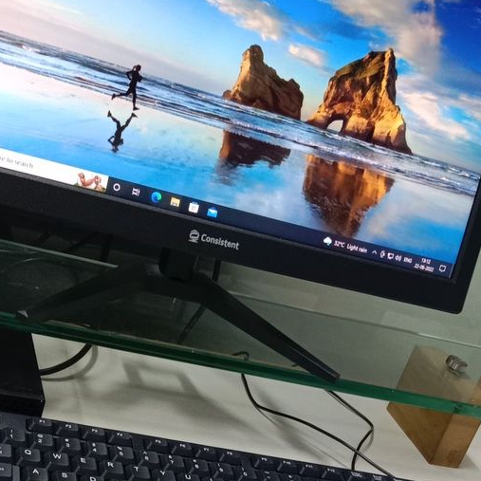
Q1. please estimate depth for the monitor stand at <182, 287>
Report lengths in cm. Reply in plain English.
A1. That's 105.9cm.

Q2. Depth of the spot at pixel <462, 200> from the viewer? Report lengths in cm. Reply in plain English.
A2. 106.2cm or so.

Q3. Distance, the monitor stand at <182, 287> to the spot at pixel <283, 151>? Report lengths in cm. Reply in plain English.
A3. I'd say 14.4cm.

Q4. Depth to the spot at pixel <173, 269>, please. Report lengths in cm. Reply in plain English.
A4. Looks like 105.8cm.

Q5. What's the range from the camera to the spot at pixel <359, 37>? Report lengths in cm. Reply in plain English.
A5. The spot at pixel <359, 37> sits about 99.8cm away.

